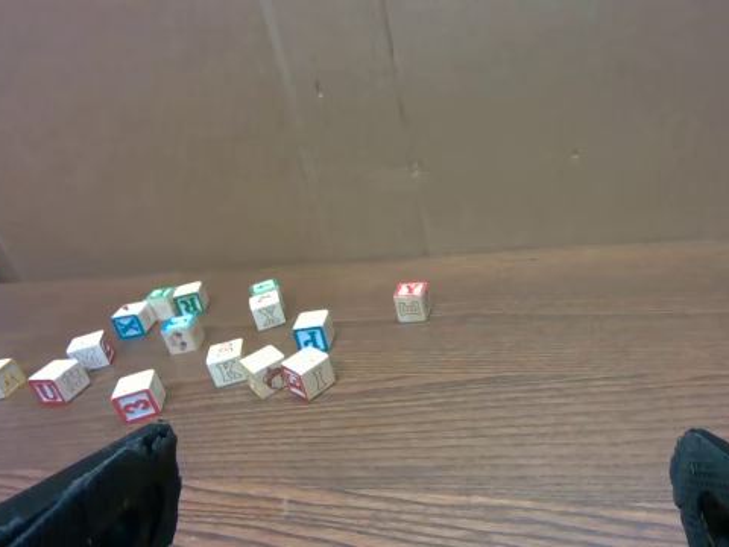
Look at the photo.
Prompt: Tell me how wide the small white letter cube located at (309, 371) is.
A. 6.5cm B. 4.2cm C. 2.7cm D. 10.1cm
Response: B

